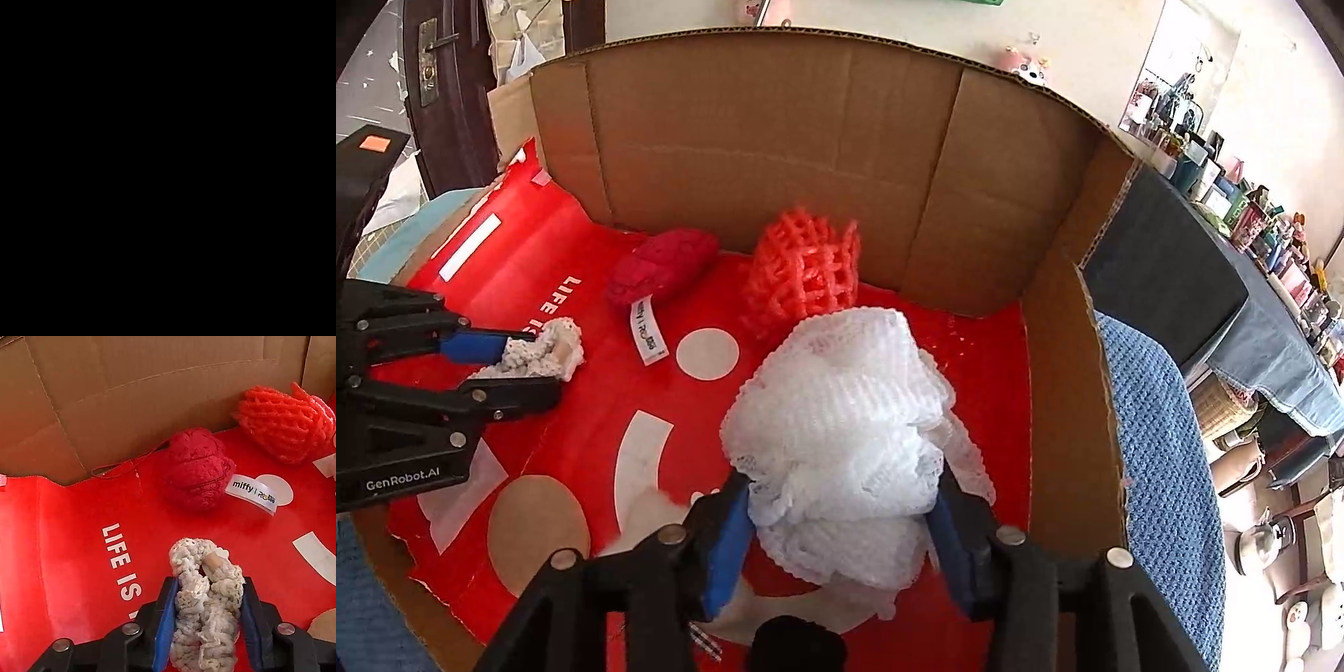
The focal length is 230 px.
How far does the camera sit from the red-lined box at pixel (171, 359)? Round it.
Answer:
5 inches, roughly.
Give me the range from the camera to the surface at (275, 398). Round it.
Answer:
I'd say 6 inches.
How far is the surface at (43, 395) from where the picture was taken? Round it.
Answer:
Its depth is about 5 inches.
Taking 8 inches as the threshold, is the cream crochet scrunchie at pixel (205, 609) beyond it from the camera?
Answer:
No.
